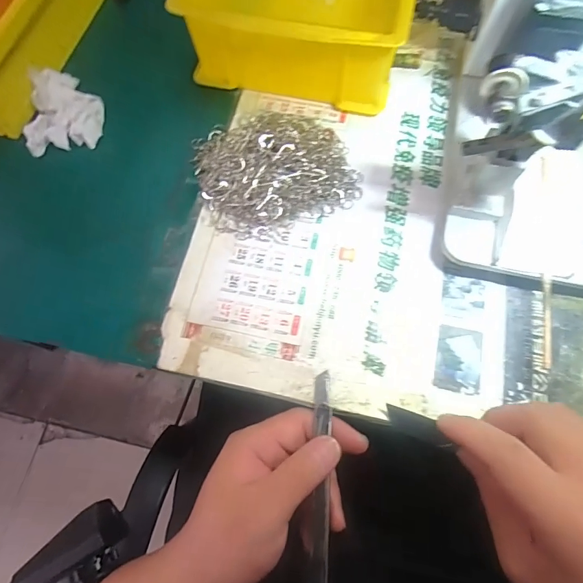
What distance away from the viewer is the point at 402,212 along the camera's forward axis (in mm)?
312

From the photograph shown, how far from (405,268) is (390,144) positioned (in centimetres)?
11.4

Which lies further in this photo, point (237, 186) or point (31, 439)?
point (31, 439)

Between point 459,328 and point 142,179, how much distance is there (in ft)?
1.201

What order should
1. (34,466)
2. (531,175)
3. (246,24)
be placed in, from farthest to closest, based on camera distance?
1. (34,466)
2. (531,175)
3. (246,24)

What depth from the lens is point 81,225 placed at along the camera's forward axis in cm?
42.2

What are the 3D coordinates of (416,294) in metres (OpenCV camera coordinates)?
(0.091, 0.002, 0.287)

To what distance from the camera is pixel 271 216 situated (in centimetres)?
30.2

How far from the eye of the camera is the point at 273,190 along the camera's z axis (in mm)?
304

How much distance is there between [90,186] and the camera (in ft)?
1.340

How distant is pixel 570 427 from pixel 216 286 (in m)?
0.229

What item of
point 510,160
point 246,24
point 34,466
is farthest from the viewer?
point 34,466

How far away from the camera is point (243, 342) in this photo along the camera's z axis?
276 mm

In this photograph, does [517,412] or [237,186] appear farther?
[237,186]

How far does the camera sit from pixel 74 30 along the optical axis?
0.368 metres

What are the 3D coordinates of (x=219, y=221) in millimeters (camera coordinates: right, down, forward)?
(-56, -55, 310)

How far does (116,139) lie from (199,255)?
20.6cm

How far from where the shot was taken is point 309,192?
305 millimetres

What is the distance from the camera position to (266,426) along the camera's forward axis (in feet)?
0.836

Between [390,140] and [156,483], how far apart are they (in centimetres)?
38.3

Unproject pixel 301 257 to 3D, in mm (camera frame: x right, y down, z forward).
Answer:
(8, -26, 300)

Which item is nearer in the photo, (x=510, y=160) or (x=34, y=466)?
(x=510, y=160)

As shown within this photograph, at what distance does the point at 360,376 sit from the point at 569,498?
0.125m
